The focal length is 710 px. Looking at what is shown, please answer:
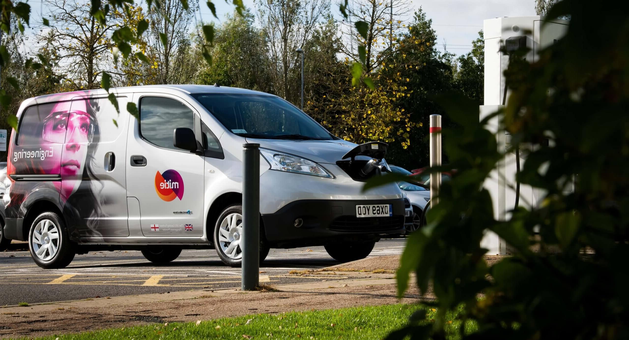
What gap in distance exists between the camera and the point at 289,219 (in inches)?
303

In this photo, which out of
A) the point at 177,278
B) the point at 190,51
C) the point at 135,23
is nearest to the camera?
the point at 135,23

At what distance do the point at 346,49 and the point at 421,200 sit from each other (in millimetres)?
15358

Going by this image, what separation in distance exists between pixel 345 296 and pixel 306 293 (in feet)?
1.33

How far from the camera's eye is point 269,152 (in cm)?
790

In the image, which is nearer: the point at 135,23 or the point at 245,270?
the point at 135,23

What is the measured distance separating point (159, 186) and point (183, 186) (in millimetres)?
369

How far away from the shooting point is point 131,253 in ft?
44.9

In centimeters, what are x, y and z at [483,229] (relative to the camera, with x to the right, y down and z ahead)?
(19, 7, 82)

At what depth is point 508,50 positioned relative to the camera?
1005mm

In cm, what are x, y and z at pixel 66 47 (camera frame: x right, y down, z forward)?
(-722, -357, 2078)

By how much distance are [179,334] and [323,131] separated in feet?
17.8

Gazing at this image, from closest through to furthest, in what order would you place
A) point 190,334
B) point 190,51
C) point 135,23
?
point 135,23, point 190,334, point 190,51

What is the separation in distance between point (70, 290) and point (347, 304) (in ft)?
9.47

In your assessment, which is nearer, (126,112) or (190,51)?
(126,112)

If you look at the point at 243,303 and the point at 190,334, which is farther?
the point at 243,303

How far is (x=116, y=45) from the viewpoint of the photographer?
2.47 m

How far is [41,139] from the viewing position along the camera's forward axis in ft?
31.7

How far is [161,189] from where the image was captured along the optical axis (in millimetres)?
8461

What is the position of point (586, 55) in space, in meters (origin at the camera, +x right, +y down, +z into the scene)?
(0.24, -0.10, 0.63)

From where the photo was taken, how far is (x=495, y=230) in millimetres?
837

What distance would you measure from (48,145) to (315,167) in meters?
3.92

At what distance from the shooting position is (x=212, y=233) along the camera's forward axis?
8.30 metres
